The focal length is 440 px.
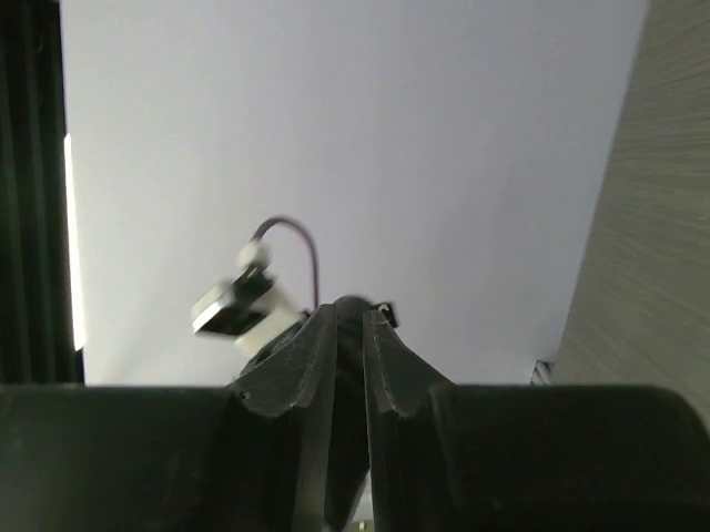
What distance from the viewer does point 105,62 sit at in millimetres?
752

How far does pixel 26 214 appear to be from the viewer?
130.3cm

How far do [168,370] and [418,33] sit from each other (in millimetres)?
799

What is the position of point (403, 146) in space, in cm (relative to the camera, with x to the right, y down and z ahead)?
(7.8, -19.8, 72.7)

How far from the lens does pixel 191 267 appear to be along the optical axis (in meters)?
0.836

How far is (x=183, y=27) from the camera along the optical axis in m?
0.720

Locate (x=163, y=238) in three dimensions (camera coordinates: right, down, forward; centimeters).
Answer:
(-36.9, -5.1, 82.8)

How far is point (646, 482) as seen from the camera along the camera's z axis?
0.030 m

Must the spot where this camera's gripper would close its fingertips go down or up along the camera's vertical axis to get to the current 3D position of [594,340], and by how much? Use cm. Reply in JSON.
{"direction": "down", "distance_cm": 8.5}

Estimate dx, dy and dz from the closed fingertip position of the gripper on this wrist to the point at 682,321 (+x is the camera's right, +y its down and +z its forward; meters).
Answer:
(0.318, 0.037, 0.265)

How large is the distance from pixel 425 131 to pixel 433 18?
17.0 cm

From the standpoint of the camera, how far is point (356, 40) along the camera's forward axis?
69.4cm

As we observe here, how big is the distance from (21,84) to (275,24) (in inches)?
29.69

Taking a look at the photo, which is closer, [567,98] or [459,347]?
[567,98]

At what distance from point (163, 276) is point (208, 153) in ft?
0.856

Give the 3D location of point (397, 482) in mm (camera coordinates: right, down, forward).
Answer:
(6, 29, 58)

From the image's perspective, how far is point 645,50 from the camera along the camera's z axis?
56.4 cm

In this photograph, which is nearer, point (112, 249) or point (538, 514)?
point (538, 514)

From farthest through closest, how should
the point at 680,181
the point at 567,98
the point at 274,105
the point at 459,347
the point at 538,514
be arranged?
the point at 459,347 > the point at 274,105 > the point at 567,98 > the point at 680,181 > the point at 538,514

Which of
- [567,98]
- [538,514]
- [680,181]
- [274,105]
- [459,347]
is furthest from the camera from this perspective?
[459,347]

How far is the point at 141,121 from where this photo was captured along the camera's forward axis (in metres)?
0.772

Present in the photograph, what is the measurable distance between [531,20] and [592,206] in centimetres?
30.6

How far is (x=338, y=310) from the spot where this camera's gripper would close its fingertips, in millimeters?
236

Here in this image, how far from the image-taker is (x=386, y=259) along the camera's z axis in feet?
2.557

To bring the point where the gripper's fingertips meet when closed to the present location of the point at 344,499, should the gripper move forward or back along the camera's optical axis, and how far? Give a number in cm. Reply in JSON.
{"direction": "forward", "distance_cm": 10.5}

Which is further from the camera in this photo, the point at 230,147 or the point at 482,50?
the point at 230,147

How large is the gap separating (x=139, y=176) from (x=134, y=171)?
0.041 feet
